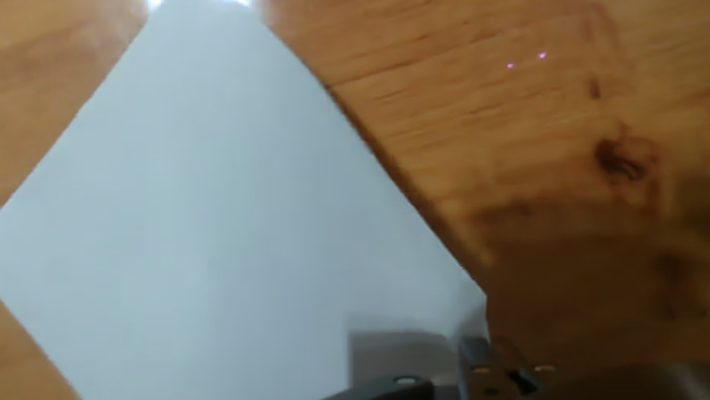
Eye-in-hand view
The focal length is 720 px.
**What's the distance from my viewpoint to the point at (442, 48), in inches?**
16.4

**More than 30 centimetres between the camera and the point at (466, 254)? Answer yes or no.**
yes

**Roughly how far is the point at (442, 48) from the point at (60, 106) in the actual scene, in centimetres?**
21.9

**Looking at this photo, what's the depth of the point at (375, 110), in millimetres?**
420

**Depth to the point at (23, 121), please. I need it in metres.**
0.410

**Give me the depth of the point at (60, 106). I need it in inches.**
16.1

